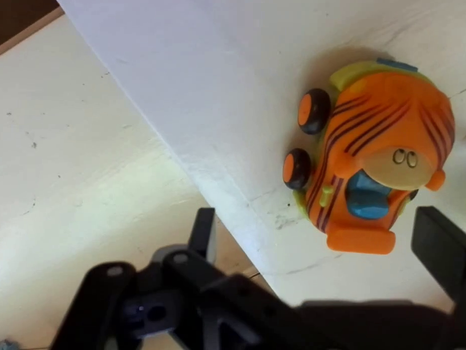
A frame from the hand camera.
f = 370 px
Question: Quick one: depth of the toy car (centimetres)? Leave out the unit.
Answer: 20.2

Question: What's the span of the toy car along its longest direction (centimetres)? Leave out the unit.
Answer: 12.1

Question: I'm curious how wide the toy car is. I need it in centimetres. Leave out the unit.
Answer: 7.5

